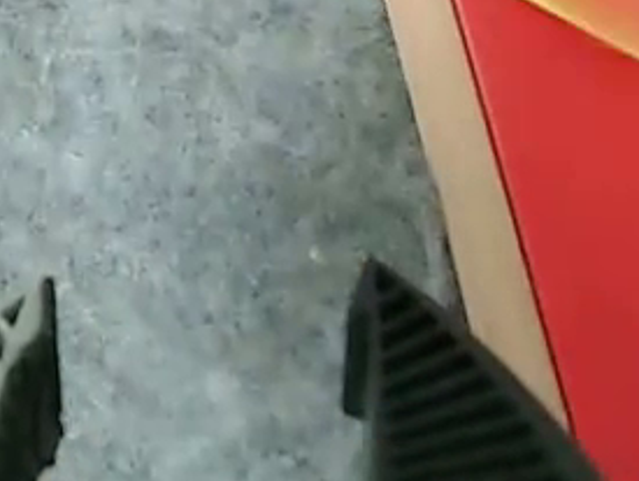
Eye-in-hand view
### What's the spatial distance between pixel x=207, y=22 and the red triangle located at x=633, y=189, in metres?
0.075 m

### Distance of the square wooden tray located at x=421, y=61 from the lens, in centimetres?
18.1 cm

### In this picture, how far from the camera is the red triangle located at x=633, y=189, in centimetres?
17.9 cm

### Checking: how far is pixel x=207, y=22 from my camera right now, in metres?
0.185 m

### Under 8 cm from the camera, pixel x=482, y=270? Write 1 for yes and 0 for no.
0

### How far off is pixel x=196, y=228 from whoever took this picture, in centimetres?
18.6 cm

